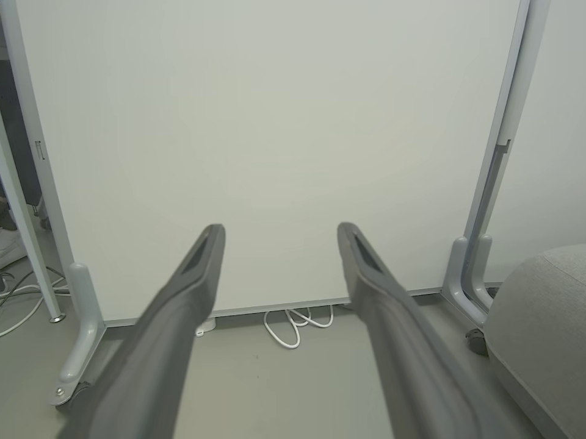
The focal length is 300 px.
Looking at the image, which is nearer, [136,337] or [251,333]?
[136,337]

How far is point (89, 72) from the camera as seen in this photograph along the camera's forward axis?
20.57 inches

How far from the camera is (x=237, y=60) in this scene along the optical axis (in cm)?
55.6

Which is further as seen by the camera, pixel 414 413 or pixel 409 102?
pixel 409 102

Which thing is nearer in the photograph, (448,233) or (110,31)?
(110,31)

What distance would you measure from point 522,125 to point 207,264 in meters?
0.900

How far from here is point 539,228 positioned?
2.825 feet

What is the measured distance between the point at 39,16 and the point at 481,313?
1.173 metres

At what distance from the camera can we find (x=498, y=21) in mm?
606

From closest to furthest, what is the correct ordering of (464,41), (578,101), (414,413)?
(414,413) < (464,41) < (578,101)

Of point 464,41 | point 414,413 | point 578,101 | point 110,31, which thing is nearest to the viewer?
point 414,413

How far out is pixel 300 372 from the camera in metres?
0.709

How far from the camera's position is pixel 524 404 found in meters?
0.560

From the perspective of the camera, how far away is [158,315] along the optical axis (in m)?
0.071

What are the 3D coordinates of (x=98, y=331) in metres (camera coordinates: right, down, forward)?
(-0.467, 0.271, 0.710)

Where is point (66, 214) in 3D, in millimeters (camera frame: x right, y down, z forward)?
(-477, -10, 616)

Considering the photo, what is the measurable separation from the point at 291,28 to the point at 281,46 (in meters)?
0.036

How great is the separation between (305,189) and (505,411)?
0.632m

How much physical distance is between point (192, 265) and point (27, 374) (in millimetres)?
903

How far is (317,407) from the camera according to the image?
63.2cm

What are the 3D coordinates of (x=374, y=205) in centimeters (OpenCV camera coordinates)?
(20.1, -3.5, 73.5)

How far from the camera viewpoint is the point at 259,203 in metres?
0.680

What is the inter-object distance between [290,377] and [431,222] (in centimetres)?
52.2
